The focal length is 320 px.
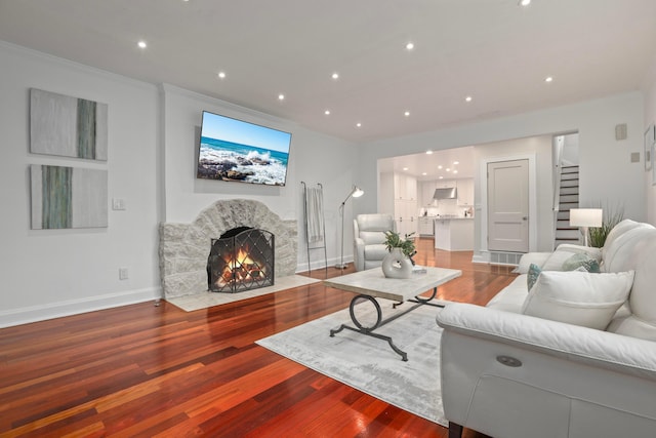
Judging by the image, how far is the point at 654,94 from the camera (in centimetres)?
354

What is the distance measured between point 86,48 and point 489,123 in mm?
5585

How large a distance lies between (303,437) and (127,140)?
374 centimetres

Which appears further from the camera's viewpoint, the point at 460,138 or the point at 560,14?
the point at 460,138

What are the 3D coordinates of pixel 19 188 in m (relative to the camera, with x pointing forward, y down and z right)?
(3.10, -0.30, -2.97)

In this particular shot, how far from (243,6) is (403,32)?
1.37 meters

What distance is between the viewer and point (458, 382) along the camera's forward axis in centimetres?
141

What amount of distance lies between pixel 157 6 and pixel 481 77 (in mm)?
3376

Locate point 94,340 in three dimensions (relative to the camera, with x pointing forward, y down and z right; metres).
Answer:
(2.74, 1.03, -1.99)

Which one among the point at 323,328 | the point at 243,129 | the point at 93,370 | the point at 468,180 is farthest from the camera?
the point at 468,180

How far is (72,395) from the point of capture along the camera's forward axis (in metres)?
1.91

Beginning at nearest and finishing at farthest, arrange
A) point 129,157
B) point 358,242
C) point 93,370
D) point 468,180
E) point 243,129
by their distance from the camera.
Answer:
point 93,370
point 129,157
point 243,129
point 358,242
point 468,180

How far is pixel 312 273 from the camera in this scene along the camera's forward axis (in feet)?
18.7

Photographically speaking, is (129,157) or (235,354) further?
(129,157)

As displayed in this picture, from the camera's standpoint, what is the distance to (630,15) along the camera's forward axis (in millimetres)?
2617

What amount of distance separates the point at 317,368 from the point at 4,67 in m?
3.93

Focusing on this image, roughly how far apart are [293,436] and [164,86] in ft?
13.1

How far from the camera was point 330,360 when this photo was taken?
7.57 feet

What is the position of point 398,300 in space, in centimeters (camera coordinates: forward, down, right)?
(233, 59, 51)

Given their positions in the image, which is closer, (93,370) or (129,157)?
(93,370)

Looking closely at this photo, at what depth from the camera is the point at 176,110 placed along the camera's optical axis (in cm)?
407

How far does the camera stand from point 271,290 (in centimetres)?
440

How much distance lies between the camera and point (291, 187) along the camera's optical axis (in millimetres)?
5512
